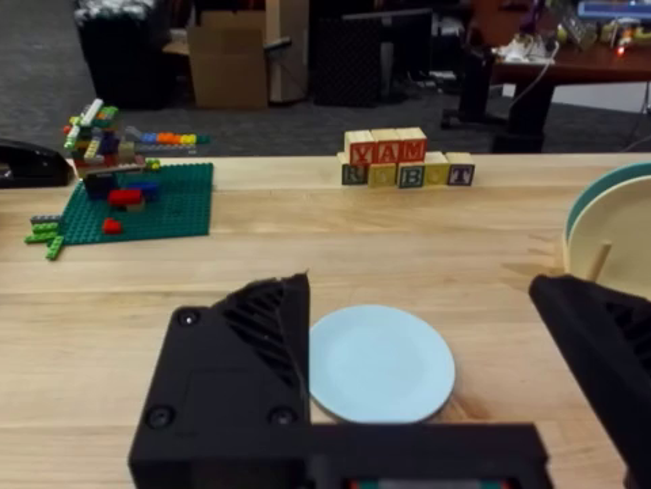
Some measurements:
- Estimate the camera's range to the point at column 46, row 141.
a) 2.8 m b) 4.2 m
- a
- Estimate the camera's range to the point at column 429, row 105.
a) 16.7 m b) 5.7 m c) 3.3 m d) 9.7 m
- c
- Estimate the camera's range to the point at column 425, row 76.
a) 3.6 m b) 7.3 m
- a
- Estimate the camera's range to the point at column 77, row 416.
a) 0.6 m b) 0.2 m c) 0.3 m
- c
